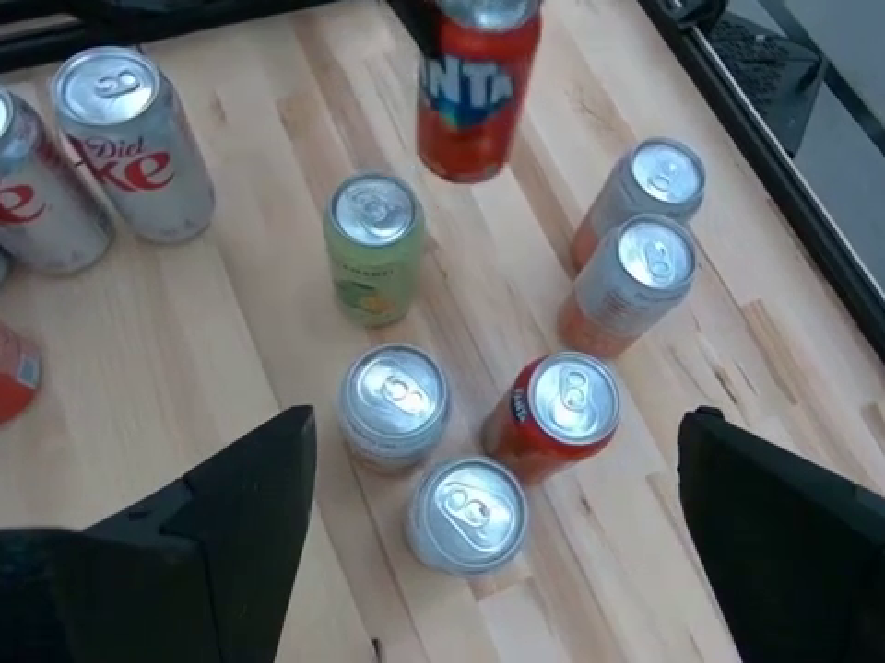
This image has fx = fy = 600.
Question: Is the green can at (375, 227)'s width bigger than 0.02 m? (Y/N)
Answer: Y

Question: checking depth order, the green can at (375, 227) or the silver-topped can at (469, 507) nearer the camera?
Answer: silver-topped can

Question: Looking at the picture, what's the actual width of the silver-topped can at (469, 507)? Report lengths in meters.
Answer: 0.063

